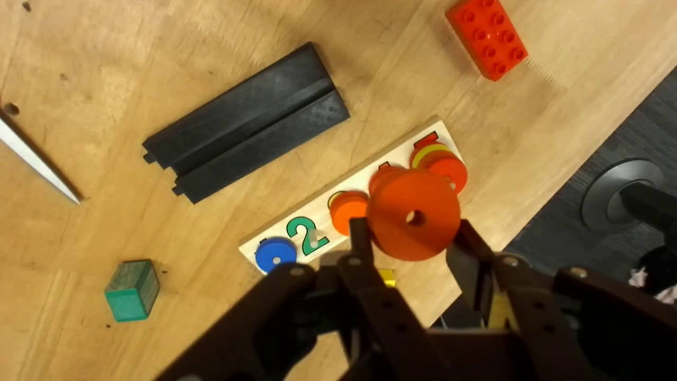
Operator: Could you tell me the width of the green block?
Robot: Looks like 1.8 inches.
Operator: Distance of the blue disc from the lens?
Robot: 13.6 inches, roughly.
Operator: how far the green block at (x=133, y=287) from the blue disc at (x=276, y=247)
Robot: Estimated: 4.8 inches.
